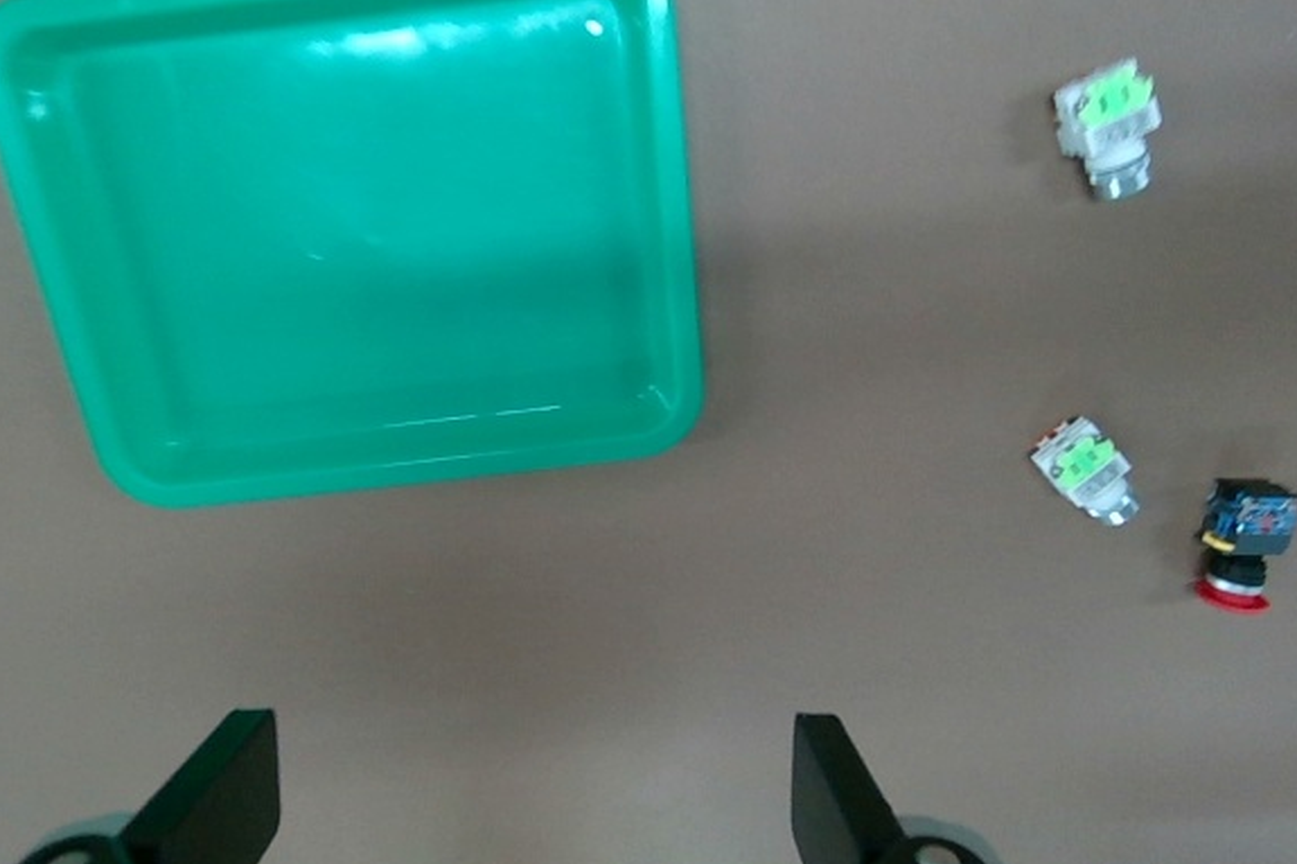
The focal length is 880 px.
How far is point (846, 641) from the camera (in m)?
0.574
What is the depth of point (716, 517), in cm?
53.7
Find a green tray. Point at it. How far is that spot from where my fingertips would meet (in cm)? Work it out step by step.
Where the fingertips would meet: at (538, 732), depth ≈ 16.4 cm
Green tray: at (353, 206), depth ≈ 46.1 cm
Ahead = object depth - fingertip depth = 46.1 - 16.4 = 29.7 cm
Right of the fingertips ≈ -11.7 cm
Down from the fingertips ≈ -16.6 cm
Total distance = √(ahead² + right² + down²) = √(29.7² + (-11.7)² + (-16.6)²) = 36.0 cm
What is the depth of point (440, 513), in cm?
52.8
